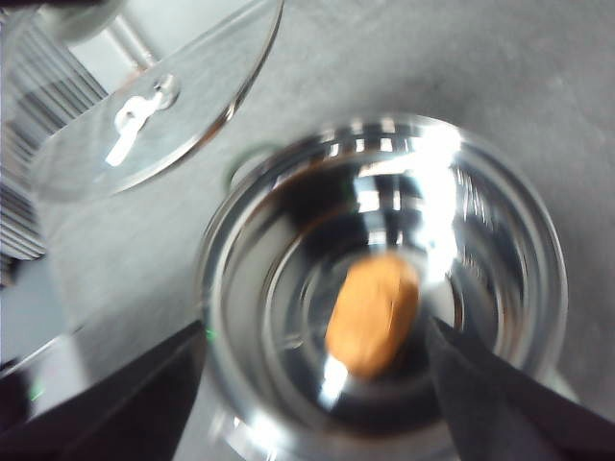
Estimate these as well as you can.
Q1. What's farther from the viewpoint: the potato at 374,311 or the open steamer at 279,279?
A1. open steamer

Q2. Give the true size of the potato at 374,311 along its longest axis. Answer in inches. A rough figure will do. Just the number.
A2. 4

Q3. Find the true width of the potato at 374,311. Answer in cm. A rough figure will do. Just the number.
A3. 6

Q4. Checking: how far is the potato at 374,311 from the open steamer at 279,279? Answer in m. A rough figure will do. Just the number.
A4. 0.12

